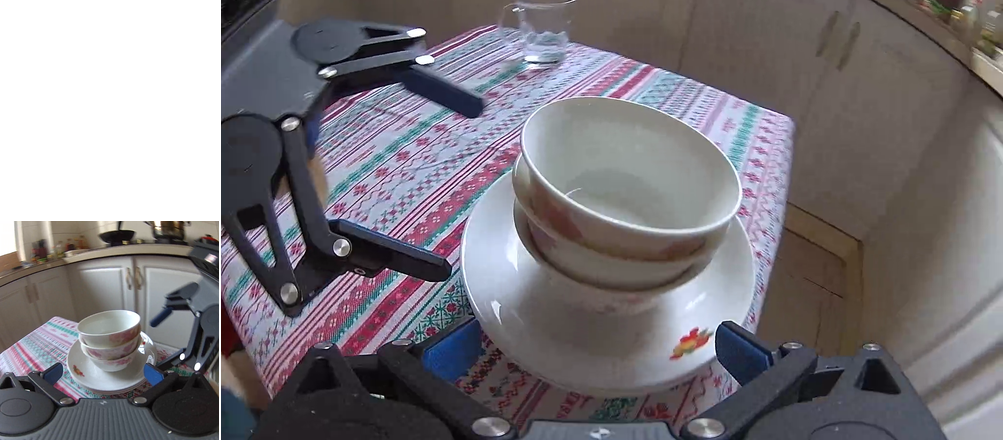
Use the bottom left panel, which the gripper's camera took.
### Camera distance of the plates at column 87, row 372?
24.4 cm

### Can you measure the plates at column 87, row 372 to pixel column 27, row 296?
85.8 cm

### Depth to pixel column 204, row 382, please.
6.2 cm

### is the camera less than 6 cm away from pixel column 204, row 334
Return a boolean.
false

